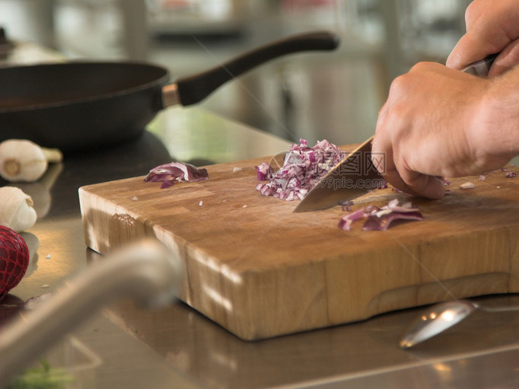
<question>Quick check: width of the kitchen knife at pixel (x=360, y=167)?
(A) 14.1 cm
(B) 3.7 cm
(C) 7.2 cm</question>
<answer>(B)</answer>
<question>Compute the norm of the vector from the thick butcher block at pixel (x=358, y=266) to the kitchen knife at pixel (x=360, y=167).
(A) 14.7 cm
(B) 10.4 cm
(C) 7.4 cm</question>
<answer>(A)</answer>
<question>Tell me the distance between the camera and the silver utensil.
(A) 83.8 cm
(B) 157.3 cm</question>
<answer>(A)</answer>
